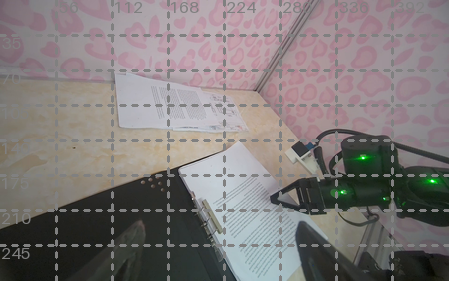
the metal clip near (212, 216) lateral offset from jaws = 0.4 inches to the left
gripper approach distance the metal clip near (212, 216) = 6.2 inches
